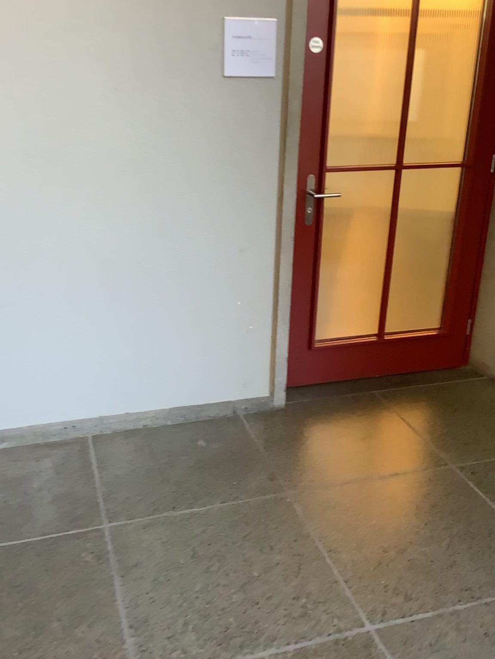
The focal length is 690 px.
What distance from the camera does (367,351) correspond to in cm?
354

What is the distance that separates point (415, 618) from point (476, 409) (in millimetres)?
1422

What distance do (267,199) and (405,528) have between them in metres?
1.41

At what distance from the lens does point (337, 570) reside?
226 centimetres

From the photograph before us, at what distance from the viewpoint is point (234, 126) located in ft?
8.96

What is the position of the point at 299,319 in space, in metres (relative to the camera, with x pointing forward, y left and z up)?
(3.34, -0.25, 0.05)

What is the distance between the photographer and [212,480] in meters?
2.71

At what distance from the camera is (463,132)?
325 cm

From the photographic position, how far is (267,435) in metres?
3.04

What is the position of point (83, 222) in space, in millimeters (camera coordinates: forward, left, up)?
(2685, 648, 422)

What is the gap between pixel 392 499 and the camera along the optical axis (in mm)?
2630

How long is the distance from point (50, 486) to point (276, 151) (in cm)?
163

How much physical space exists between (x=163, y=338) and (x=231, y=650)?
54.1 inches

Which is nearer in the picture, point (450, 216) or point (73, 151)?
point (73, 151)

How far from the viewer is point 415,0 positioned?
2.89 metres

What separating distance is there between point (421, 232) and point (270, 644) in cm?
213

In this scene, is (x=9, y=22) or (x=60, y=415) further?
(x=60, y=415)

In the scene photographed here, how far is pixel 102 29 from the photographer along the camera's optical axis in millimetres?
2434

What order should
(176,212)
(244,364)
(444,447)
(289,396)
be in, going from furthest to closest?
(289,396) → (244,364) → (444,447) → (176,212)

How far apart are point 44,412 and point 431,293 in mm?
1988

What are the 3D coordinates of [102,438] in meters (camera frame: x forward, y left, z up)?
(2.97, 0.62, -0.47)

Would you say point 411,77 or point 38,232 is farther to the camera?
point 411,77

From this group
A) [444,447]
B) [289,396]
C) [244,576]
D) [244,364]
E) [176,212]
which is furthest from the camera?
[289,396]
